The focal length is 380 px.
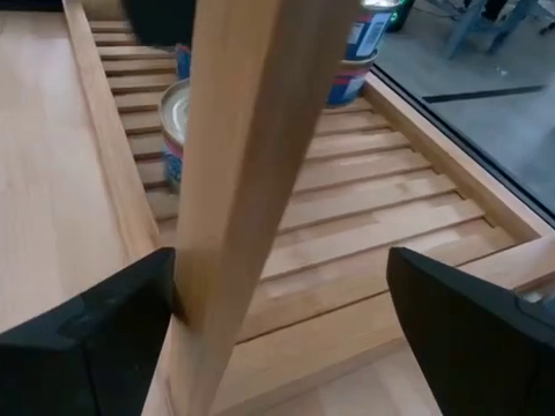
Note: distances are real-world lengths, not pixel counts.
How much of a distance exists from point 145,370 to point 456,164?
0.27 meters

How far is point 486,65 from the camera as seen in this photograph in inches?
109.43

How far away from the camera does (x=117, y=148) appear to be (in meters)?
0.23

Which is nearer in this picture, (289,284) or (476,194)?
(289,284)

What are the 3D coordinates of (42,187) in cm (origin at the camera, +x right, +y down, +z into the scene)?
(-13.9, -1.2, 21.0)

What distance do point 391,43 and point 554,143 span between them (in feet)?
4.00

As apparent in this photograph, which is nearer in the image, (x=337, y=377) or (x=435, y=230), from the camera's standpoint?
(x=337, y=377)

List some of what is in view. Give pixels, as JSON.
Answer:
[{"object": "side board", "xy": [245, 173]}]

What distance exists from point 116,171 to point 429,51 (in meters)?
3.01

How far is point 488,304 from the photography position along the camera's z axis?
0.245ft

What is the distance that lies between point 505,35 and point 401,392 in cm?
352.9

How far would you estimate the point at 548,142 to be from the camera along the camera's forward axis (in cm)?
216.8

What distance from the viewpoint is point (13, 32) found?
12.81 inches

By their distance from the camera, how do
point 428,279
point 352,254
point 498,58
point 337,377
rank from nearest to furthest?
1. point 428,279
2. point 337,377
3. point 352,254
4. point 498,58

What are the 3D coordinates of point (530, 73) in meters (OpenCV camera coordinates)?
(1.808, -0.970, 2.844)

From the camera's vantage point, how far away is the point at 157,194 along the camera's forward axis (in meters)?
0.22

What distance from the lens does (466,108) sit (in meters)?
2.25

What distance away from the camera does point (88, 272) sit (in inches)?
7.10
